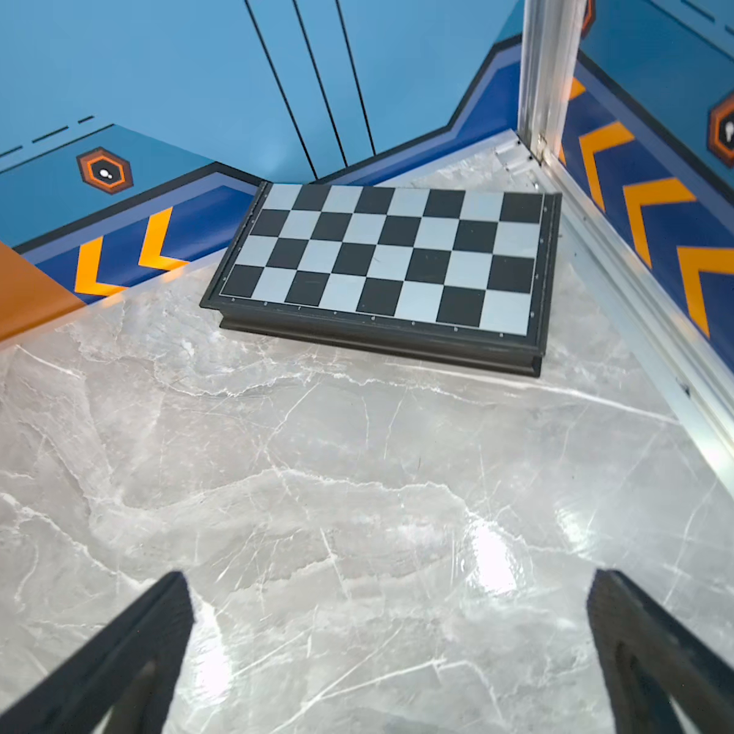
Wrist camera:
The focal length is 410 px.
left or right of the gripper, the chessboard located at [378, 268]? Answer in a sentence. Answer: The chessboard lies to the gripper's left.
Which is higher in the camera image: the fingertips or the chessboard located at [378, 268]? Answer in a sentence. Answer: The chessboard located at [378, 268] is higher in the camera image.
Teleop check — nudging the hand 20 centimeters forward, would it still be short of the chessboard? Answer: yes
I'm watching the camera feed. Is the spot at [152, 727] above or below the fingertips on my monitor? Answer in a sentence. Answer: The spot at [152, 727] appears below the fingertips in the picture.
